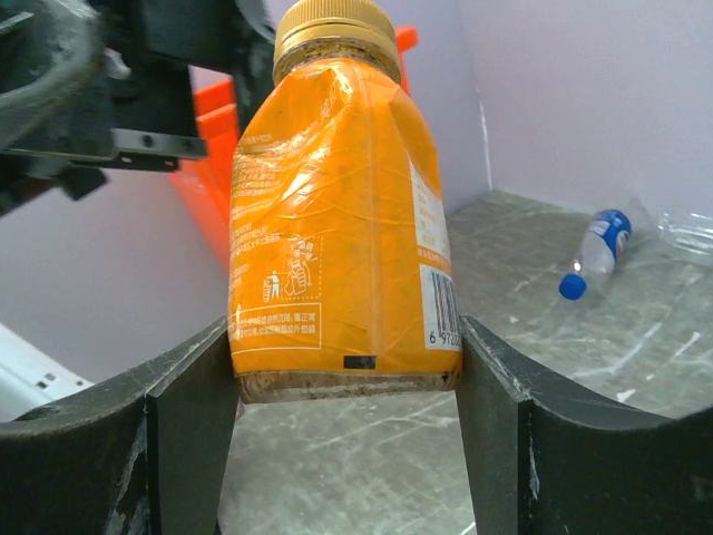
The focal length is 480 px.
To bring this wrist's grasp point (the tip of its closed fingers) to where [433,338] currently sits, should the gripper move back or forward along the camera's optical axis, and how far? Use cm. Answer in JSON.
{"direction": "back", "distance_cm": 3.8}

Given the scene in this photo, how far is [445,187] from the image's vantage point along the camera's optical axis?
0.967 meters

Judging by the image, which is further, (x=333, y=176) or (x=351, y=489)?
(x=351, y=489)

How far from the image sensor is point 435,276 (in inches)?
4.58

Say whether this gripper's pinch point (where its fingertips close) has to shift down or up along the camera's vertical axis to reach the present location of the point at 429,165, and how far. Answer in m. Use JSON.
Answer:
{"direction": "up", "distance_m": 0.045}

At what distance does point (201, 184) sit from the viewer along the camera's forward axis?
504 millimetres

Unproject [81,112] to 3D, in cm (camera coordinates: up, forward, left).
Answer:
(6.0, 18.8, 10.6)

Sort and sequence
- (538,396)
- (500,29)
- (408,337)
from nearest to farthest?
(538,396)
(408,337)
(500,29)

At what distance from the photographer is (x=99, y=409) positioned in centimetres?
7.7

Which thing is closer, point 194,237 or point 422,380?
point 422,380

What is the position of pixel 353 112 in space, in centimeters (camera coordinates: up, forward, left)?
(3.7, 11.6, 0.1)

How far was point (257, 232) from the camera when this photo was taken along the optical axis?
119mm

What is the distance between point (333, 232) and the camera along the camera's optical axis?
0.363 feet

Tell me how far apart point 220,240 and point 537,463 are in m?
0.572

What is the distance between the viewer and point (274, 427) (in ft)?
2.041

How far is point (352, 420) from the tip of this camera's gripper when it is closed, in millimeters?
470

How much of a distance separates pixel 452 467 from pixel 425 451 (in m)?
0.037

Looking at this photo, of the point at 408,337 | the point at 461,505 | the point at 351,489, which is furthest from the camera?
the point at 351,489

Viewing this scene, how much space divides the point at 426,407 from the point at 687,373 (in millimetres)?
280

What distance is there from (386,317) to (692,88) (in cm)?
66.2

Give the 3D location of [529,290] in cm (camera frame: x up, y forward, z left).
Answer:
(-3.3, 68.6, -24.9)

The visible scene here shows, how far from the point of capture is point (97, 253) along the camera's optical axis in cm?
70.9

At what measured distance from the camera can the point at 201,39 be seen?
0.238m

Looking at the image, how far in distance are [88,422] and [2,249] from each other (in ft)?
2.400

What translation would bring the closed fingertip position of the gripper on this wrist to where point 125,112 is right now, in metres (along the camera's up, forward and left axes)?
(0.089, 0.072, 0.104)

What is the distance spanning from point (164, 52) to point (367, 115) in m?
0.156

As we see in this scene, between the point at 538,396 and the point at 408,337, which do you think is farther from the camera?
the point at 408,337
